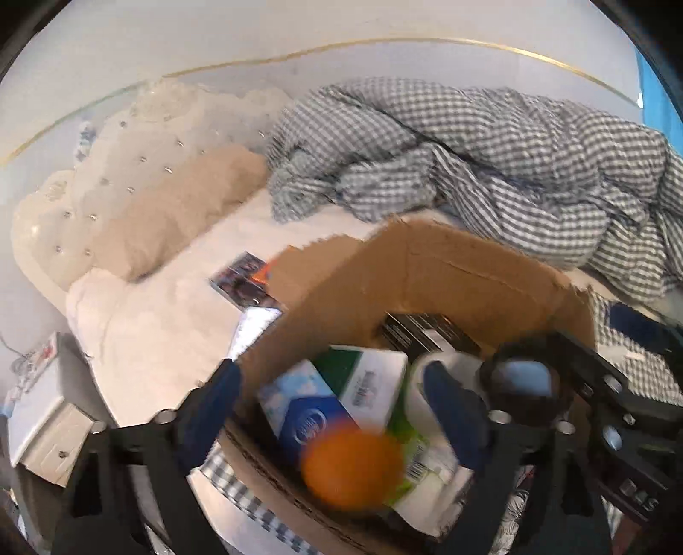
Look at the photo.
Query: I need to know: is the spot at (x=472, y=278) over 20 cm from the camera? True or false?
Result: true
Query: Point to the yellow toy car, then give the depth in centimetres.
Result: no yellow toy car in this image
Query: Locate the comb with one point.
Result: not in frame
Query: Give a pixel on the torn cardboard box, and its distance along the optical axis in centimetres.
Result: (x=448, y=265), 28.2 cm
